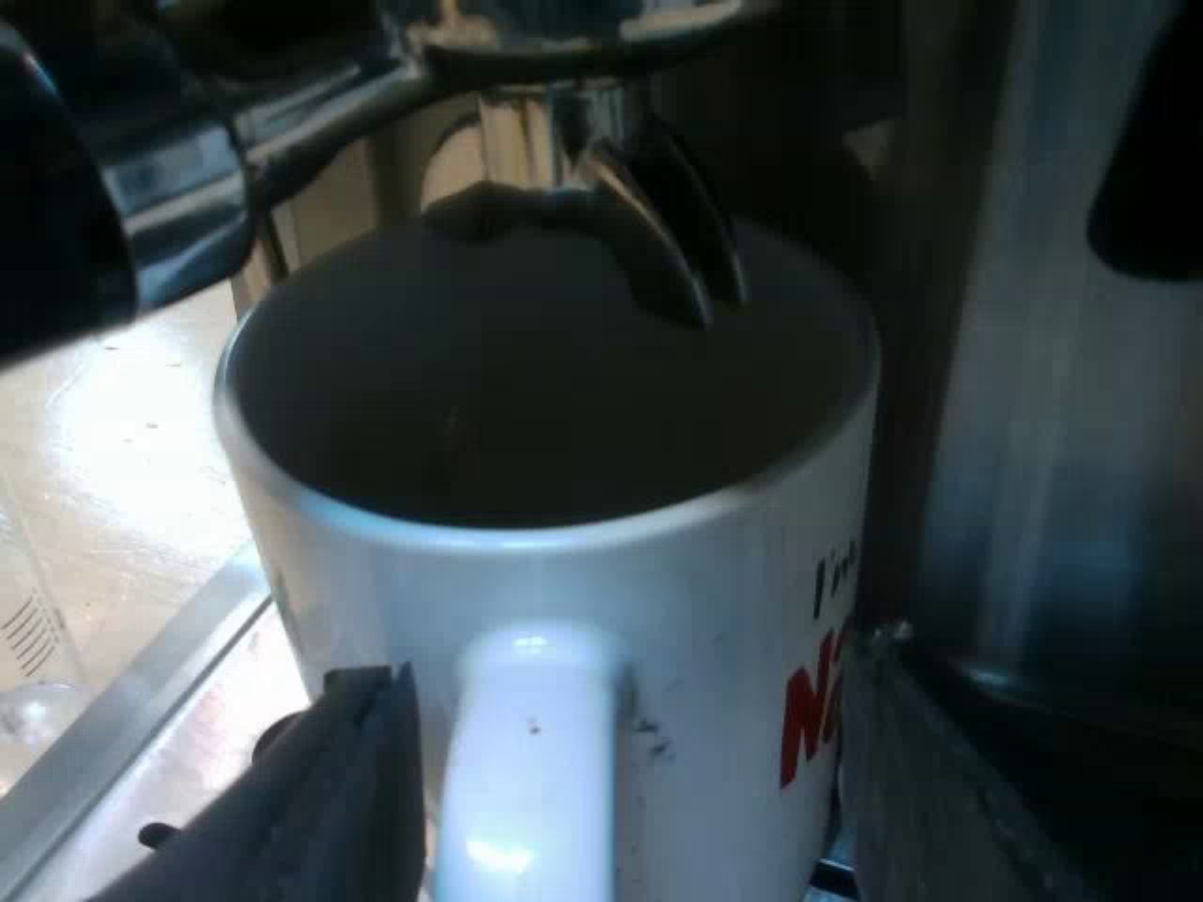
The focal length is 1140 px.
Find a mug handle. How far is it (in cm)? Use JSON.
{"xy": [534, 750], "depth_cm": 11.2}
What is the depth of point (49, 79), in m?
0.085
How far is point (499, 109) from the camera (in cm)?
12.5
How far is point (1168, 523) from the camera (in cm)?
18.1
